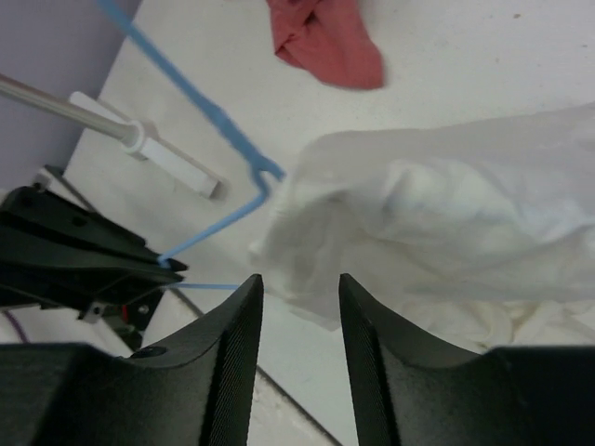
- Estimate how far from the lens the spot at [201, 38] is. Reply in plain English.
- Estimated at 0.558 meters.
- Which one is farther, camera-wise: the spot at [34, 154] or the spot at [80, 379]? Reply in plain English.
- I'd go with the spot at [34, 154].
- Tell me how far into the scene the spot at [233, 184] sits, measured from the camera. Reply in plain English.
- Estimated at 0.508 meters.
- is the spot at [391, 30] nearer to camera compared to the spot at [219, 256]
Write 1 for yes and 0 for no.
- 1
